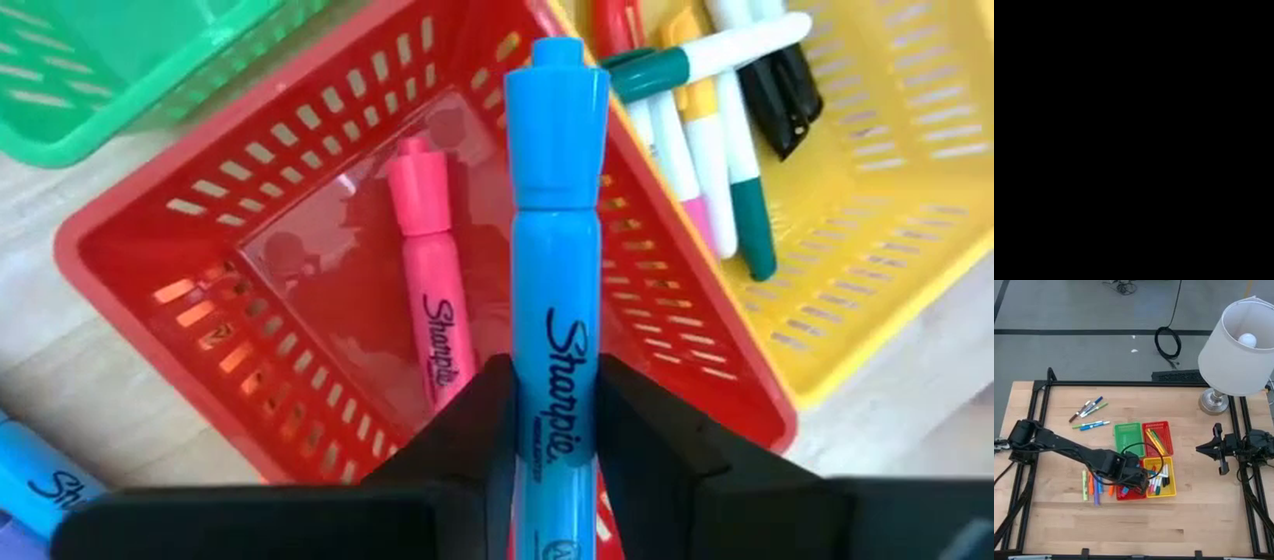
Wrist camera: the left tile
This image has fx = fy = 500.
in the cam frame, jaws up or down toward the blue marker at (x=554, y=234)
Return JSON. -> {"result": "up"}
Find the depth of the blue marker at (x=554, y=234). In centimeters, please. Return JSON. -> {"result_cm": 8.0}
